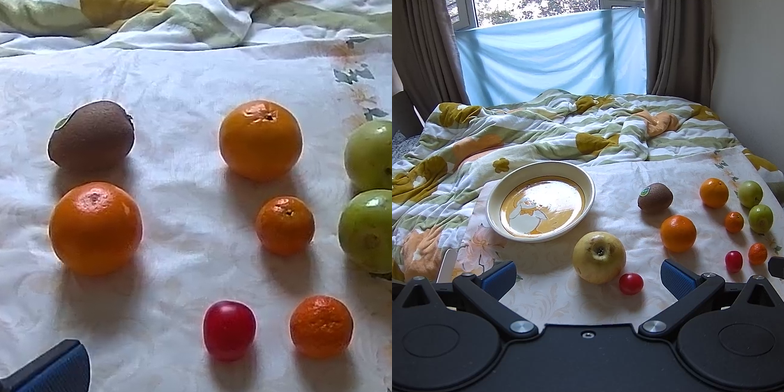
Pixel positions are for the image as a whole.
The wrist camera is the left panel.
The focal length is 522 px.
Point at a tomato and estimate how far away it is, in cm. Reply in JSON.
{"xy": [228, 328], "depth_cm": 27.8}
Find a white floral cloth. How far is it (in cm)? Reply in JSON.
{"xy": [175, 87], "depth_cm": 41.9}
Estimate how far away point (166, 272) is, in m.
0.32
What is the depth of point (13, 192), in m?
0.34
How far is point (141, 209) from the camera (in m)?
0.34
